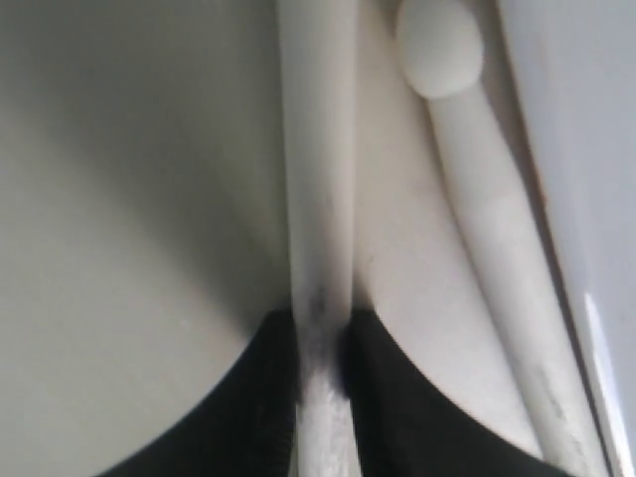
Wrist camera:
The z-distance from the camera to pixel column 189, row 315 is 0.113 m.
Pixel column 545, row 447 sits 0.125 m from the camera.
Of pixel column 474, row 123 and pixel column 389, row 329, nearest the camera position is pixel column 474, row 123.
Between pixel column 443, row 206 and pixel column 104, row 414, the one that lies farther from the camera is pixel column 104, row 414.
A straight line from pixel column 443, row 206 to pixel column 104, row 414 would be 0.100 m long.
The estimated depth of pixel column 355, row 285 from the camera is 0.109 m.
